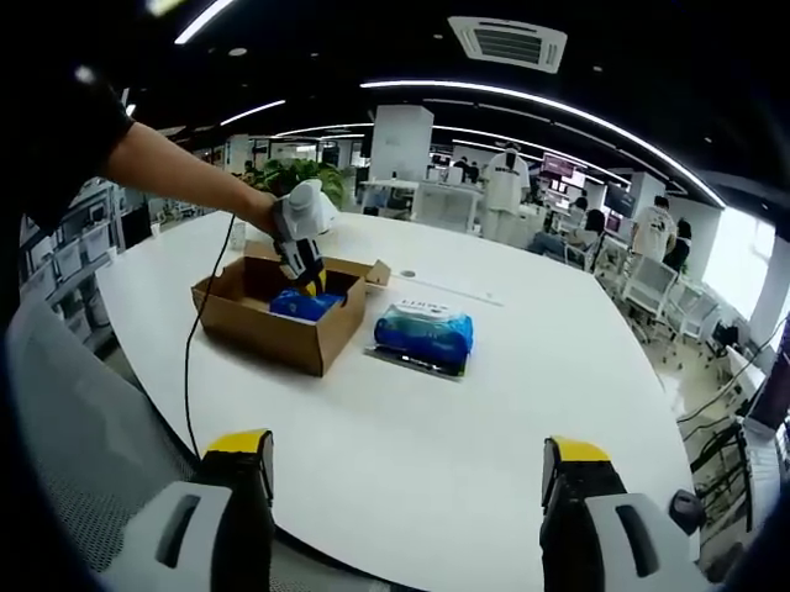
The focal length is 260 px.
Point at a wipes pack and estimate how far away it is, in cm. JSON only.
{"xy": [424, 336], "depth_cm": 38.0}
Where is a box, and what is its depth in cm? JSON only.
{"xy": [266, 324], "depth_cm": 32.7}
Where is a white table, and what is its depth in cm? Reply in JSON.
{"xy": [494, 407], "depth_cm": 33.3}
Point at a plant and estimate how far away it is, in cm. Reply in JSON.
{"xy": [296, 176], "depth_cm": 64.6}
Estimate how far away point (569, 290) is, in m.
0.742
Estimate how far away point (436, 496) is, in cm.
22.3
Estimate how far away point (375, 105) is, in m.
4.393
